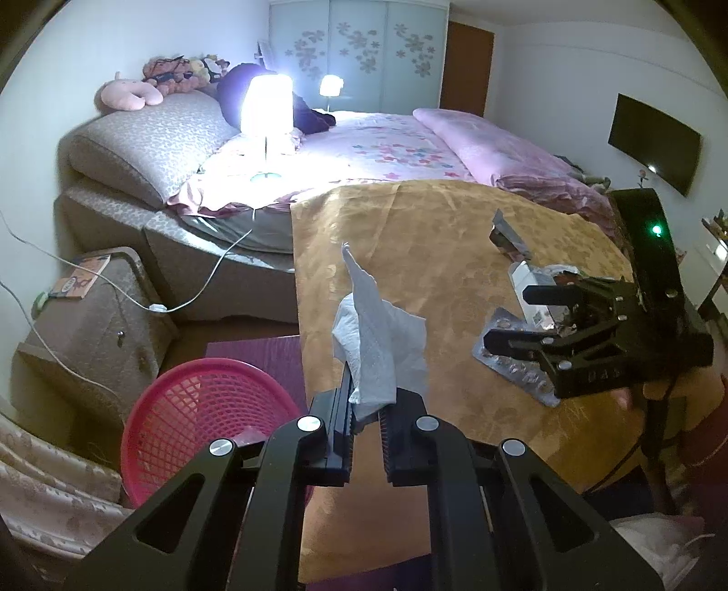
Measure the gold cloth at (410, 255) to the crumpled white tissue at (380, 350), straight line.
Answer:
0.225 m
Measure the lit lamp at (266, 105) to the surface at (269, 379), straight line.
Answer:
0.766 m
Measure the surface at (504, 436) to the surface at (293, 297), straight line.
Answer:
0.789 m
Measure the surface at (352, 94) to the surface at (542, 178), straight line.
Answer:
3.094 m
